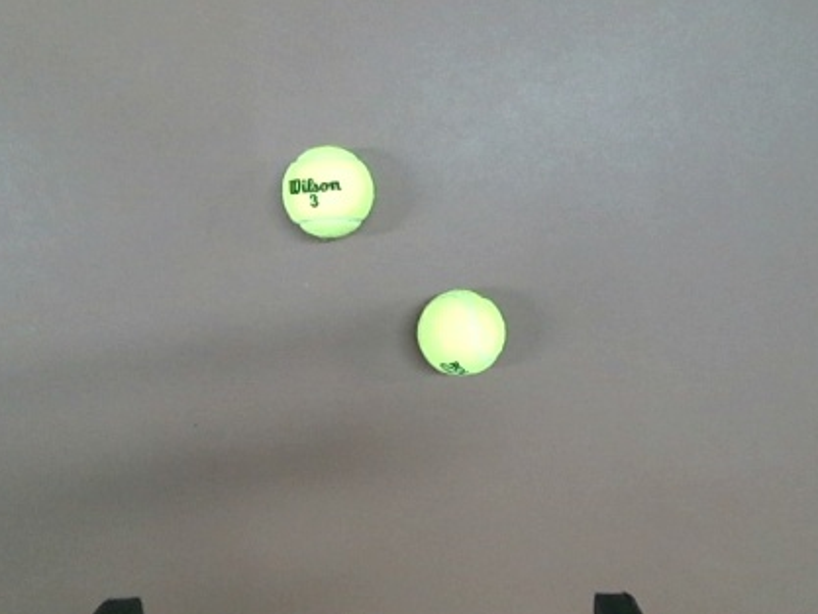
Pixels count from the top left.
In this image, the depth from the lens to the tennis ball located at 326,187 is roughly 54.7 cm.
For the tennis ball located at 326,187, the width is 6.7 cm.
